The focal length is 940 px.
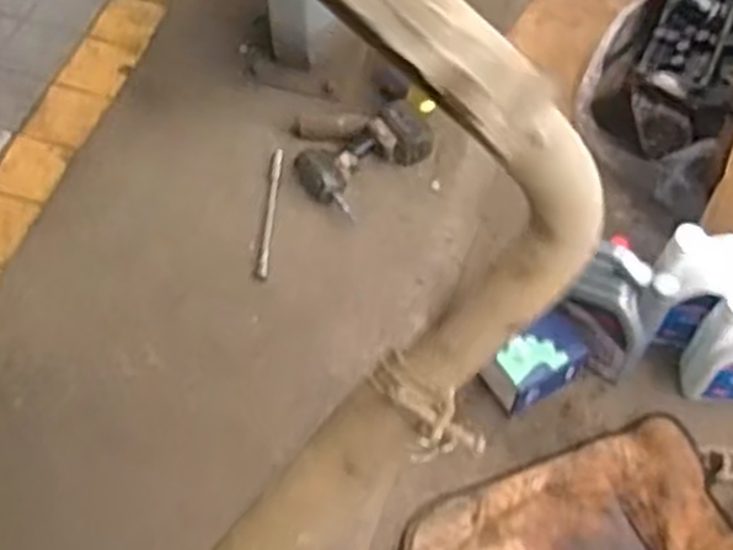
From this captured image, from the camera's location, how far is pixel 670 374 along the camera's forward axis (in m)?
1.73

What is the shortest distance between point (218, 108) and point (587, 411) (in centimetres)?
100.2

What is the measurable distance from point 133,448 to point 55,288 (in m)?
0.35

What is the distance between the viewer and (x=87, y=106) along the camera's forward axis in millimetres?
2069

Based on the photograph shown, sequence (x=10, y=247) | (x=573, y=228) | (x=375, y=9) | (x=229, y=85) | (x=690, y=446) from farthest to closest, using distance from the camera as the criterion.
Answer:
(x=229, y=85) → (x=10, y=247) → (x=690, y=446) → (x=573, y=228) → (x=375, y=9)

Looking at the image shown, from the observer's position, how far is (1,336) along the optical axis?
175.4 cm

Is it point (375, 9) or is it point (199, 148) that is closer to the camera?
point (375, 9)

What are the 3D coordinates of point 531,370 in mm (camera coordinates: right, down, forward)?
(290, 168, 1643)

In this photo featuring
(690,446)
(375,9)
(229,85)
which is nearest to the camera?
(375,9)

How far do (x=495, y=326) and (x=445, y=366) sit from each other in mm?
32

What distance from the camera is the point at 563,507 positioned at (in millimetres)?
1618

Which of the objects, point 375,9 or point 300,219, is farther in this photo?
point 300,219

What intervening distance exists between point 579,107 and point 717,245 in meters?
0.59

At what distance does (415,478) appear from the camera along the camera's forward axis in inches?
64.93

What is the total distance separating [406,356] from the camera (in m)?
0.46

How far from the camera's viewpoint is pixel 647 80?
72.92 inches

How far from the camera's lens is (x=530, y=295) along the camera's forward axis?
421mm

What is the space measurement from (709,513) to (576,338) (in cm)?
37.1

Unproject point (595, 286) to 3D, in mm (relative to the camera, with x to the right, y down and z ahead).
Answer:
(392, 19, 1597)

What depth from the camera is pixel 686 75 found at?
180.6 centimetres

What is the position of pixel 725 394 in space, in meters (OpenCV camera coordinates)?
(0.641, 0.213, 1.667)

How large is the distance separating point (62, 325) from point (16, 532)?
0.37 meters

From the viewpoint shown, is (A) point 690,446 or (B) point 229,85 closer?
(A) point 690,446
